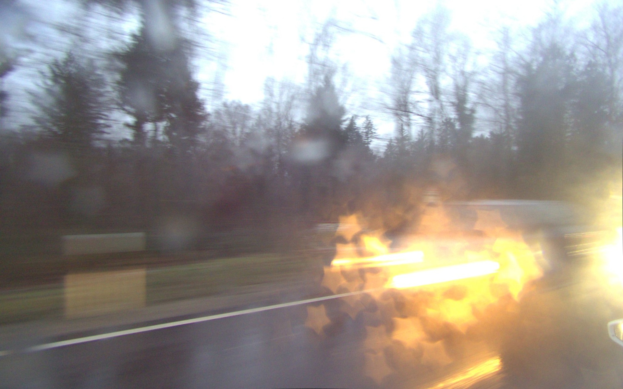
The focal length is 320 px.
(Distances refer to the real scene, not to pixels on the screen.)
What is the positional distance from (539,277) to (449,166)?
26957mm

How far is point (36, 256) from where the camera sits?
23.9ft

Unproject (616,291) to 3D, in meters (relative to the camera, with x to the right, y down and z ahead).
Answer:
(5.29, 1.59, 5.59)

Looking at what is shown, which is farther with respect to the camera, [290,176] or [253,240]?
[290,176]

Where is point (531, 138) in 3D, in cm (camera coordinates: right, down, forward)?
(1469, -378, 2155)

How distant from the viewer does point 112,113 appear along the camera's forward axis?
18.8m

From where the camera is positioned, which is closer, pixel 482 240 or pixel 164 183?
pixel 482 240

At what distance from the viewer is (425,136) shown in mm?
22114

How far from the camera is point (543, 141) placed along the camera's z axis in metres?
18.8

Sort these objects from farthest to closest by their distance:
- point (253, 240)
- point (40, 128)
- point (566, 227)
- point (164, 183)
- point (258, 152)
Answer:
point (258, 152) > point (164, 183) > point (40, 128) > point (253, 240) > point (566, 227)

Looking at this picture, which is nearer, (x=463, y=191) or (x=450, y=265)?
(x=450, y=265)

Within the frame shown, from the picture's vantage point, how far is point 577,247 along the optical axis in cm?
529

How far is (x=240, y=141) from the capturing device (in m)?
15.5

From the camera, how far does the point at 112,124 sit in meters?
18.6

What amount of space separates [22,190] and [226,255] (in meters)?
11.6

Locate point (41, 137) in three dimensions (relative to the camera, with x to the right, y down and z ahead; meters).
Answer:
(-10.01, -2.11, 11.72)

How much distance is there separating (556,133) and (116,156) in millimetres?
29347

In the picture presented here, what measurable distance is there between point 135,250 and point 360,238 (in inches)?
468

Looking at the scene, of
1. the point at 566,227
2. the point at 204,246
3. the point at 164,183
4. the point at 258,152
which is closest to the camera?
the point at 566,227

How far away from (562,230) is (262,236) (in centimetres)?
812

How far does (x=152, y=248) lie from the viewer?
29.2 feet

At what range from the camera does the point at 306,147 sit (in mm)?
26679

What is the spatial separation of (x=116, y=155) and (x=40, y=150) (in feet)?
23.4
